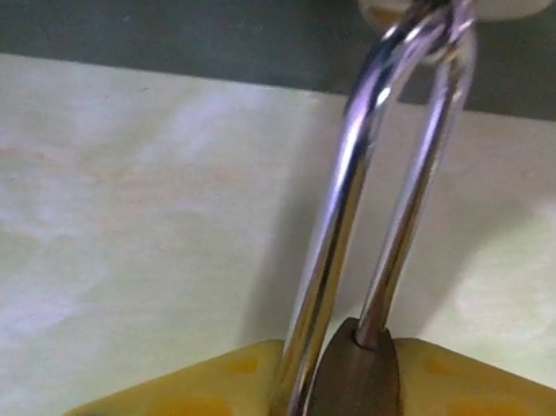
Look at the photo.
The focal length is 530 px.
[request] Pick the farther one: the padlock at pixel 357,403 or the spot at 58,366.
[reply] The spot at 58,366.
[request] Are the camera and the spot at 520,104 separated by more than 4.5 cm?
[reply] Yes.
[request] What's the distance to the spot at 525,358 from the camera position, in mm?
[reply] Approx. 112 mm.
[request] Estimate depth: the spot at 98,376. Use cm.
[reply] Approx. 9.9 cm.
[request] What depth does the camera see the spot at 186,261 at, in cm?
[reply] Approx. 10.2 cm.
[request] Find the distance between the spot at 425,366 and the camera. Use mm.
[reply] Approx. 79 mm.
